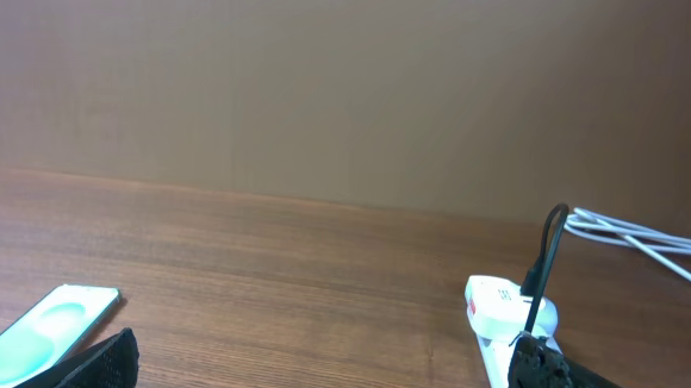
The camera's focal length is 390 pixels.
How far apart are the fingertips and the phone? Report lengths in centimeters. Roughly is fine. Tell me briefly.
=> That's about 34 centimeters.
